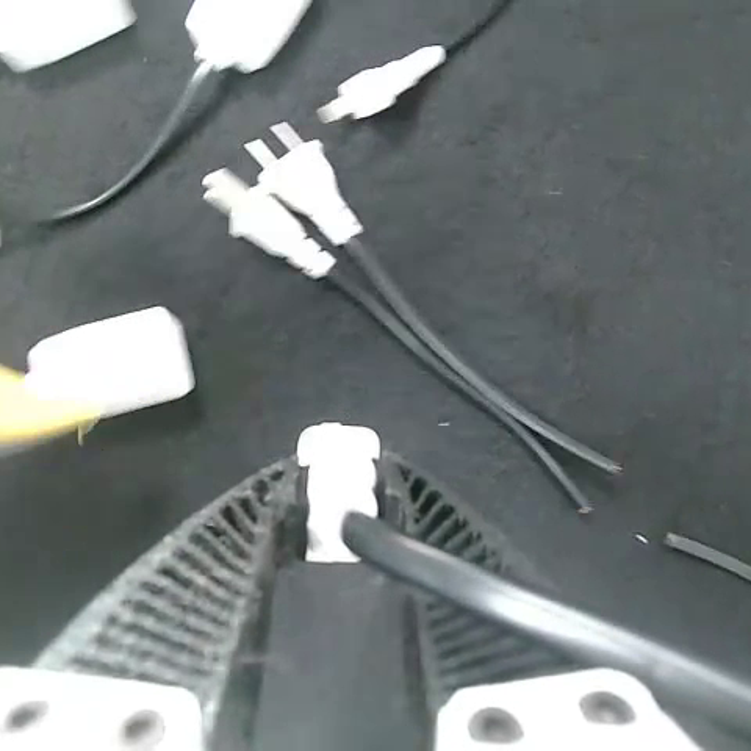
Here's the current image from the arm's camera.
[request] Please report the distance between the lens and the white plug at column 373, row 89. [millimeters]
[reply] That's 263 millimeters.
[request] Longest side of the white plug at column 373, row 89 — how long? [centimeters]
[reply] I'd guess 5.4 centimeters.
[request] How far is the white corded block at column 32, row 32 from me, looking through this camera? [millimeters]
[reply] 258 millimeters from the camera.
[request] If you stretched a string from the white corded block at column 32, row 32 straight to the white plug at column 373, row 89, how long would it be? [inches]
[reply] Somewhere around 5.0 inches.
